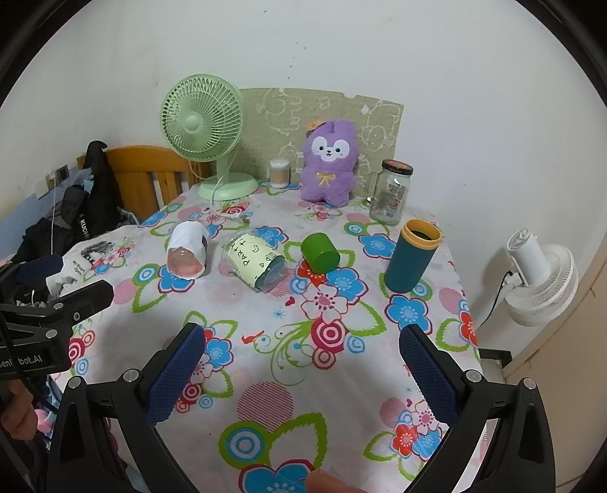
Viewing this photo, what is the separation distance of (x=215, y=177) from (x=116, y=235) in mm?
398

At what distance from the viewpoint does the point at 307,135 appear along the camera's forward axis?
1.868 feet

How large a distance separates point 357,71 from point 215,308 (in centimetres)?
60.6

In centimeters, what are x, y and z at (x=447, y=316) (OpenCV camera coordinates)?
(23.0, 9.0, 31.1)

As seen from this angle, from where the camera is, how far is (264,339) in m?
0.273

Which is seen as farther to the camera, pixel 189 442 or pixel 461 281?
pixel 461 281

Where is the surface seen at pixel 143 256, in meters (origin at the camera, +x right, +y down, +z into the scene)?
(-0.304, -0.004, 0.373)

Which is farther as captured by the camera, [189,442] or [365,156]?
[365,156]

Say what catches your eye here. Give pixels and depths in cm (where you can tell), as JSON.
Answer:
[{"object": "green cup", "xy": [319, 252], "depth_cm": 34.8}, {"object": "white-wrapped clear cup", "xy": [187, 250]}]

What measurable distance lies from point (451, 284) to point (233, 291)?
1.252 ft

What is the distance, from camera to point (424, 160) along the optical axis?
1.721ft

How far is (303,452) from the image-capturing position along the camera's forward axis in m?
0.169

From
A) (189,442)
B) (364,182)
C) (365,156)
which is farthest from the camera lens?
(364,182)

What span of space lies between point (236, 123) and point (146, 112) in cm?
53.4

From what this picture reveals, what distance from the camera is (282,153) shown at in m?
0.617

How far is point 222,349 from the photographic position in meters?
0.256

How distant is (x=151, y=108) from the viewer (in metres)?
0.581

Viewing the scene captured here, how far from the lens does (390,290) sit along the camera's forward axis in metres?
0.352
